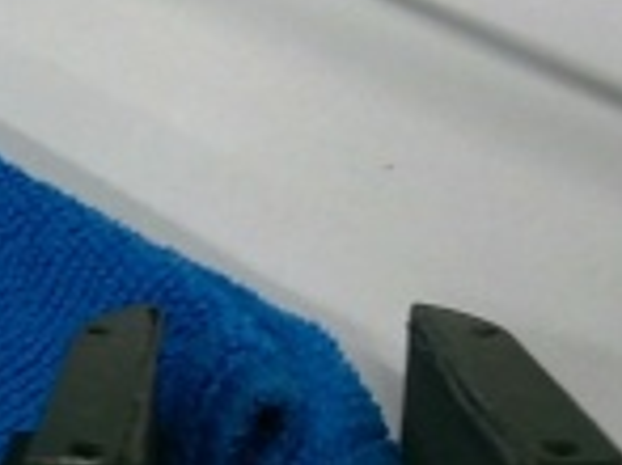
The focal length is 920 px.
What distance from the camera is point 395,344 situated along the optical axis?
12.1 centimetres

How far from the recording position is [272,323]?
96 millimetres

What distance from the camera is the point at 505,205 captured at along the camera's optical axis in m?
0.13

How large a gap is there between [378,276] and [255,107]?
3.6cm

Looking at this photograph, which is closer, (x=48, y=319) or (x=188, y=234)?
(x=48, y=319)

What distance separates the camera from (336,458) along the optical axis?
0.09 m

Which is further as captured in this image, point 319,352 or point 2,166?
point 2,166

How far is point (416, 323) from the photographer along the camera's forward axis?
0.09 m

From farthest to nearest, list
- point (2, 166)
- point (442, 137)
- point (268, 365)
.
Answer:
1. point (442, 137)
2. point (2, 166)
3. point (268, 365)

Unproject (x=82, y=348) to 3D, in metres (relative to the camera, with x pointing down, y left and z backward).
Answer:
(0.011, 0.022, -0.085)

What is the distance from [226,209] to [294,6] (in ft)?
0.13

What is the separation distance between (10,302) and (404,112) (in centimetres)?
6.7

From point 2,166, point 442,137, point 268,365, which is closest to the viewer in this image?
point 268,365

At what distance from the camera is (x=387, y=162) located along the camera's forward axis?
0.448ft

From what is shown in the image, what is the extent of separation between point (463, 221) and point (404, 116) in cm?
2.1

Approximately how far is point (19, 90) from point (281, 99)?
0.04 meters

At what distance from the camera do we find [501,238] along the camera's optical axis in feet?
0.42

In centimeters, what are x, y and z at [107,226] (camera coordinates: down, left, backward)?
(-0.1, 2.4, -10.6)

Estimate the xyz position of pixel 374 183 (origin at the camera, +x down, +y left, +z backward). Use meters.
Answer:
(-0.007, -0.009, -0.135)

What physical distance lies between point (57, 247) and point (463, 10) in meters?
0.08

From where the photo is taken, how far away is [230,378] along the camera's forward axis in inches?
3.46

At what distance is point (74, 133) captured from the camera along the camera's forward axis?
146mm
